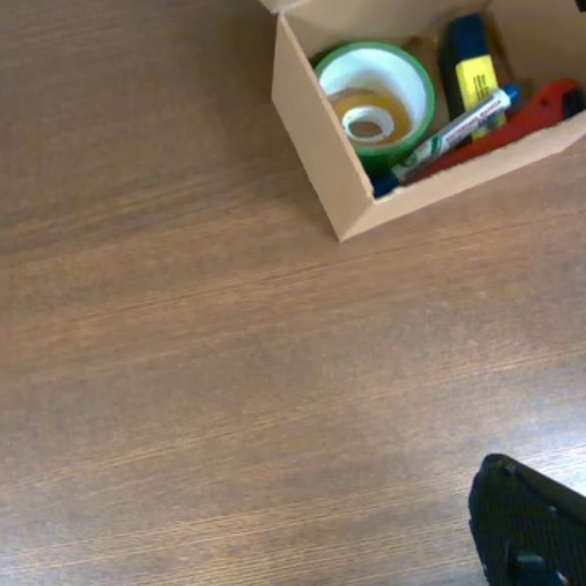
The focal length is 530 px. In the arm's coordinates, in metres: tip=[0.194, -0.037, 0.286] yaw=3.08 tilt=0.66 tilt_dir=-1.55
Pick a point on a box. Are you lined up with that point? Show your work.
Box: pixel (564, 41)
Spot straight below the gripper: (244, 421)
Gap right in the picture ≈ 0.223 m
Gap up in the picture ≈ 0.258 m
Picture right, in the arm's axes = (cos(yaw), sin(yaw)) = (cos(3.08), sin(3.08)) = (-0.998, 0.062)
Picture up, in the arm's axes = (-sin(yaw), cos(yaw)) = (-0.062, -0.998)
Move = gap right × picture right + gap up × picture up = 0.223 × (-0.998, 0.062) + 0.258 × (-0.062, -0.998) = (-0.239, -0.244) m
New position = tip + move = (0.194, -0.037) + (-0.239, -0.244) = (-0.045, -0.281) m
Distance to move = √((-0.239)² + (-0.244)²) = 0.342 m
Lined up (within 0.02 m)? 0.342 ≥ 0.02, so no
